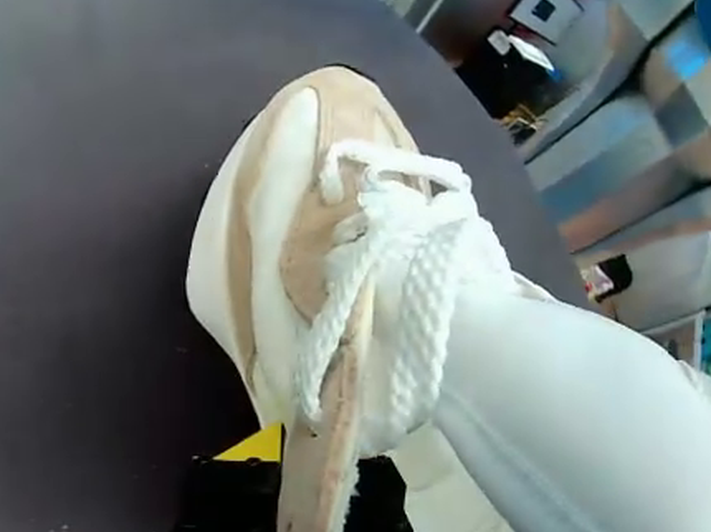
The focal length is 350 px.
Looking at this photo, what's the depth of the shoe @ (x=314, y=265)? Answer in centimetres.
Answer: The depth is 8.8 cm.
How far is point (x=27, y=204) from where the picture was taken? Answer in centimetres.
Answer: That's 15.1 cm.
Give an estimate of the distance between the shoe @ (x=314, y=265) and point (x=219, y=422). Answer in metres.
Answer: Close to 0.131 m.
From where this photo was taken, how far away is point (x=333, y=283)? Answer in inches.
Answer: About 3.0 in.
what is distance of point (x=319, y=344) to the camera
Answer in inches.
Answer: Looks like 2.8 in.
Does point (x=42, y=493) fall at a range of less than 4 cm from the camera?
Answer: No
